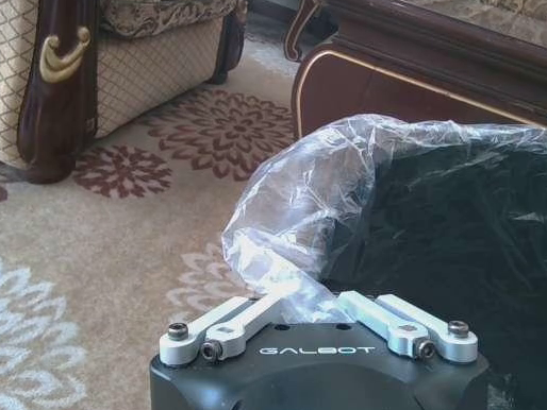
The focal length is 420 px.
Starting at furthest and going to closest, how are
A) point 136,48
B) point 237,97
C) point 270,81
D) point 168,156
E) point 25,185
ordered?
point 270,81, point 237,97, point 168,156, point 136,48, point 25,185

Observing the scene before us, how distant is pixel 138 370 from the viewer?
1.946ft

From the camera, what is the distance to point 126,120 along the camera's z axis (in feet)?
3.370

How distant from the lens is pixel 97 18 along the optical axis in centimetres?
76.5

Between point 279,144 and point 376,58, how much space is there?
62.5cm

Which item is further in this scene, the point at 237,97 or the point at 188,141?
the point at 237,97

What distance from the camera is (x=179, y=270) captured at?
2.497 ft

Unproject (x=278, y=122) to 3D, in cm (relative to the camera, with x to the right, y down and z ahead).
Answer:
(1.5, -27.3, 138.2)

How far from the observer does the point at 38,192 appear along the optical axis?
2.733 feet

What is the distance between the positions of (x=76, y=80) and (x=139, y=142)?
0.309 m

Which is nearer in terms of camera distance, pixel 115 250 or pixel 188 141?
pixel 115 250

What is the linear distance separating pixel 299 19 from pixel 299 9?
1.88 inches

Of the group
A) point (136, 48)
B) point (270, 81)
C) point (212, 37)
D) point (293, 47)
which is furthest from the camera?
point (293, 47)

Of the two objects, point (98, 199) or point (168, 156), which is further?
point (168, 156)

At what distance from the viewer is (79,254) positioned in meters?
0.732

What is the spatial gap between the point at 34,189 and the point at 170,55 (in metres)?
0.491

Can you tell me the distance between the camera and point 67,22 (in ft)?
2.316

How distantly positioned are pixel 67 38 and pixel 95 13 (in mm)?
80

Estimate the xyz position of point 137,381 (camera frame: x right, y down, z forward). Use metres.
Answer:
(-0.185, 0.241, 0.579)

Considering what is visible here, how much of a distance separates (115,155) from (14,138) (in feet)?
0.893

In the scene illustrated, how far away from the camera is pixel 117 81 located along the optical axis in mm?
924

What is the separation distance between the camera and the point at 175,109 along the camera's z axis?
126.4 cm

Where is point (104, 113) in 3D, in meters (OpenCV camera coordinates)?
(-0.376, -0.205, 0.931)
